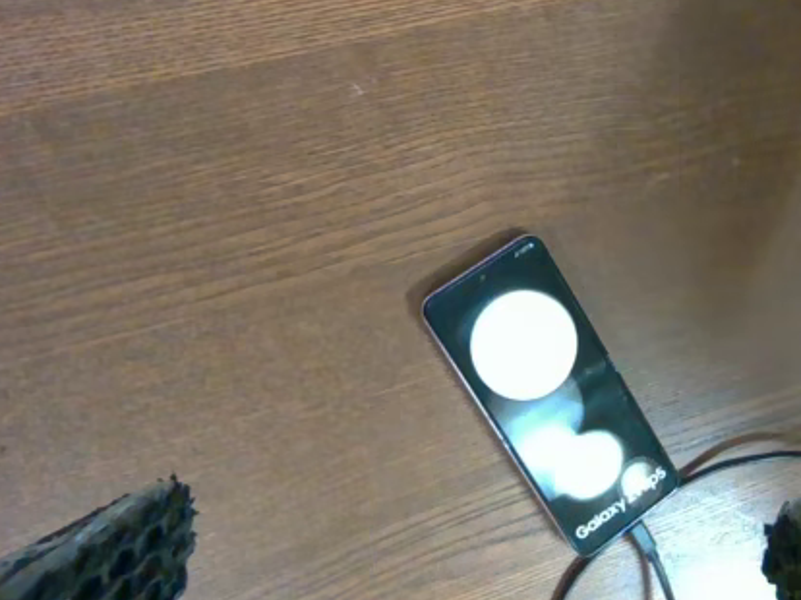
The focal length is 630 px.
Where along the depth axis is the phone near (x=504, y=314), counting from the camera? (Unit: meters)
0.315
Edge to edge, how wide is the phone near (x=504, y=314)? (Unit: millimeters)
70
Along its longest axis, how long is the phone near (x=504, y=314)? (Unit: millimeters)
162
